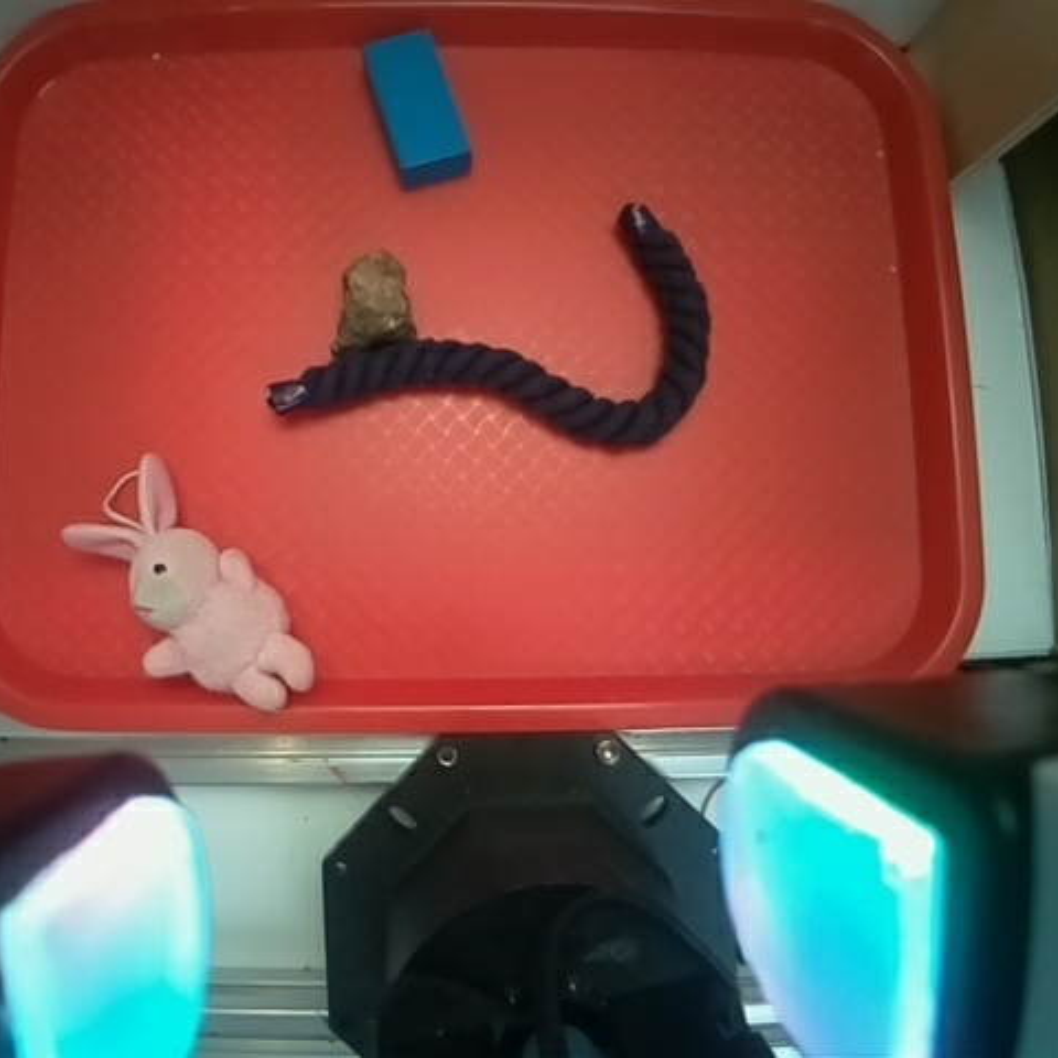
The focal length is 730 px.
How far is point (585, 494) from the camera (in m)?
0.285
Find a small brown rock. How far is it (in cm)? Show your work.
Pixel: (375, 298)
Opposite edges: (360, 259), (374, 339)
Apparent size = sqrt((374 - 360)^2 + (339 - 259)^2) = 81 px
Physical size ≈ 3.0 cm
Depth = focal length * physical size / apparent size = 730 * 3.0 / 81 = 27.0 cm
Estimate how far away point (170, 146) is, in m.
0.290
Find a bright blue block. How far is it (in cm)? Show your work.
Pixel: (417, 104)
Opposite edges: (381, 121), (452, 97)
Apparent size = sqrt((452 - 381)^2 + (121 - 97)^2) = 75 px
Physical size ≈ 3.0 cm
Depth = focal length * physical size / apparent size = 730 * 3.0 / 75 = 29.2 cm
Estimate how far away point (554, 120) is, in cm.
29.4
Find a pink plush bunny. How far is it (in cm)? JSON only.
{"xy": [197, 602], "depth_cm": 25.8}
